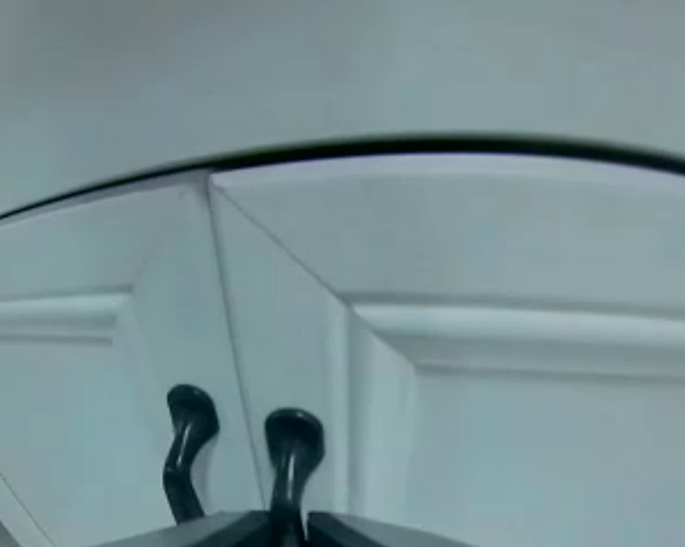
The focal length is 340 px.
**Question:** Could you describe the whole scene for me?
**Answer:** The photo is a close view of two pale, panelled cabinet doors side by side, each with a dark curved handle near the seam where they meet. A plain pale surface lies above them, and the tips of a gripper show at the bottom edge. The lens makes straight edges look bowed, and everything has a cool bluish-green tint.

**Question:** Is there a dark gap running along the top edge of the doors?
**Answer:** Yes, a dark gap runs along the top edge of the doors.

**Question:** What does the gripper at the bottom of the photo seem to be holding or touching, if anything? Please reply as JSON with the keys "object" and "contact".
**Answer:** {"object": "the right-hand one of two dark curved handles", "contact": "appears to be between the gripper's fingers, though whether they are gripping it is not clear"}

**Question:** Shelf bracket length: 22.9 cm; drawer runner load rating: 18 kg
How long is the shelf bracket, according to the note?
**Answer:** The shelf bracket is 22.9 cm long.

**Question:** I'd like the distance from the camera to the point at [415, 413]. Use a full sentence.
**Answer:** In this image, the depth of the point at [415, 413] is roughly 0.088 meters.

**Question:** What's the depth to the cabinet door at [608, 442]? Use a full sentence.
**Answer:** As far as I can tell, the cabinet door at [608, 442] is 0.082 meters from the camera.

